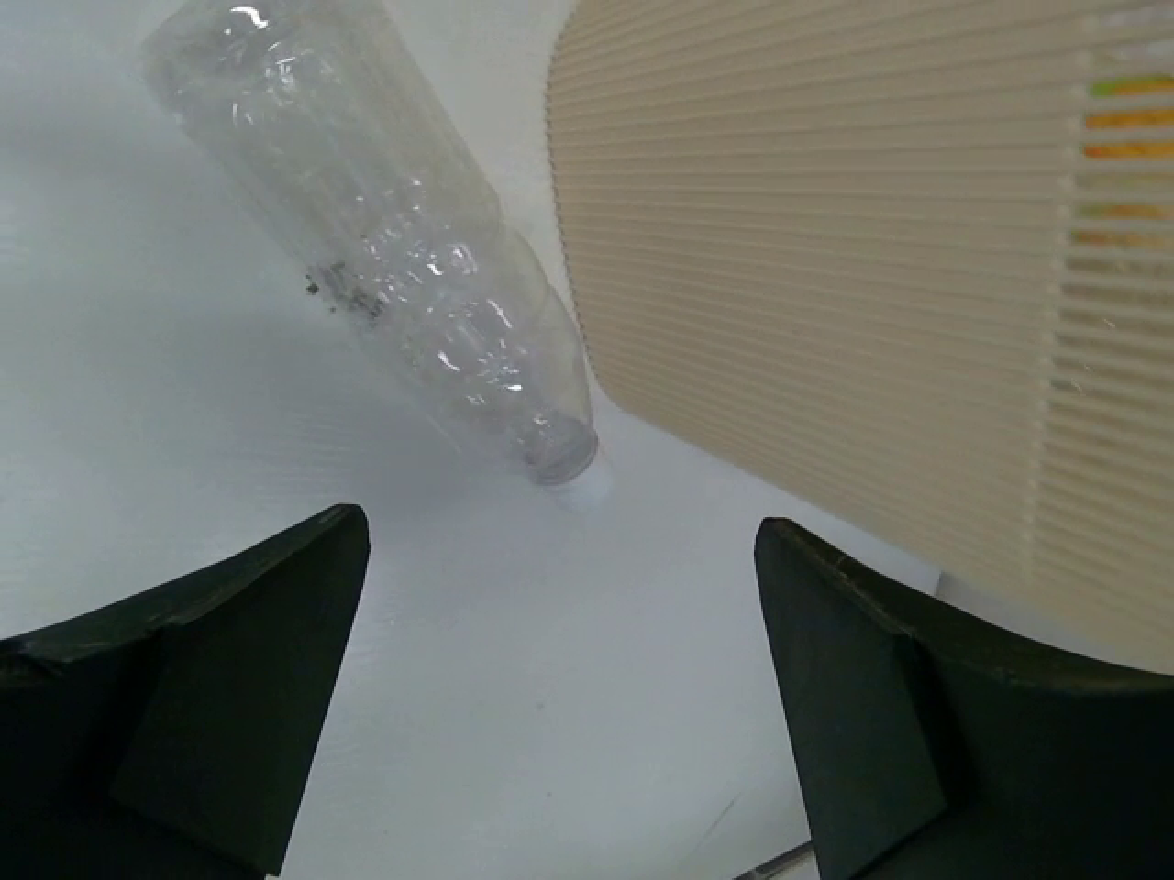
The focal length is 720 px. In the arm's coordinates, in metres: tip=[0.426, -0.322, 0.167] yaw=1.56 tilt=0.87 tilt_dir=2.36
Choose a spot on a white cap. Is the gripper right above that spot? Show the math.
White cap: pixel (584, 490)
Spot straight below the gripper: (313, 396)
Gap right in the image ≈ 0.092 m
Gap up in the image ≈ -0.045 m
Image right, in the arm's axes = (cos(yaw), sin(yaw)) = (cos(1.56), sin(1.56)) = (0.011, 1.000)
Image up, in the arm's axes = (-sin(yaw), cos(yaw)) = (-1.000, 0.011)
Move = gap right × image right + gap up × image up = 0.092 × (0.011, 1.000) + (-0.045) × (-1.000, 0.011) = (0.046, 0.092) m
Goal = tip + move = (0.426, -0.322) + (0.046, 0.092) = (0.472, -0.230) m
Distance to move = √(0.046² + 0.092²) = 0.103 m
Lined up (within 0.02 m)? 0.103 ≥ 0.02, so no
